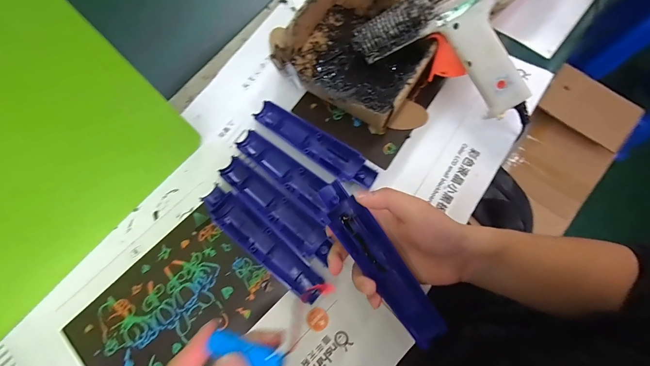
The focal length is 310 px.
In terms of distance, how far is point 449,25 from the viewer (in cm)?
34.0

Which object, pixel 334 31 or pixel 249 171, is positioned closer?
pixel 249 171

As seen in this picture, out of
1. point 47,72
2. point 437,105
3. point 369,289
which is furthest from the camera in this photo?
point 47,72

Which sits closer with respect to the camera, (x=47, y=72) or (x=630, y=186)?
(x=47, y=72)

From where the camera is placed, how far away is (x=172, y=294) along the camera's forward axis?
34.1 cm

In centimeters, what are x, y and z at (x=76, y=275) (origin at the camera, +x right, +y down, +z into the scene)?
(-28.7, 10.7, 35.6)

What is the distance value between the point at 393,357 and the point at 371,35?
1.157 ft

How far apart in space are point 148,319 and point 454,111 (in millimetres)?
430

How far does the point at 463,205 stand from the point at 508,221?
417mm

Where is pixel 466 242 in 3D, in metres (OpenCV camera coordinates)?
(0.120, 0.051, 0.260)

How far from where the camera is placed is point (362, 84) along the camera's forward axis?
40.4cm

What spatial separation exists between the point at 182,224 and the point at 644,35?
1.22m

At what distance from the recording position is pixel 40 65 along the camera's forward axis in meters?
0.51

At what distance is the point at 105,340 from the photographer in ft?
1.08

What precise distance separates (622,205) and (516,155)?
577 mm

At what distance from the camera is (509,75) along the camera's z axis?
332mm

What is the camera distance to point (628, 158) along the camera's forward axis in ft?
3.50

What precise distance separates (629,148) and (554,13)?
988 mm

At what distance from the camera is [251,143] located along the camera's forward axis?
1.255ft

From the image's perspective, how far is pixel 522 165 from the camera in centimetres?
80.3

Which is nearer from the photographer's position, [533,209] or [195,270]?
[195,270]

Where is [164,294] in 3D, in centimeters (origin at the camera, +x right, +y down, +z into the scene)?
(-17.8, 12.4, 34.2)

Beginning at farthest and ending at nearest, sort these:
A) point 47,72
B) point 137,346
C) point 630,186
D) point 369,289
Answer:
point 630,186, point 47,72, point 137,346, point 369,289
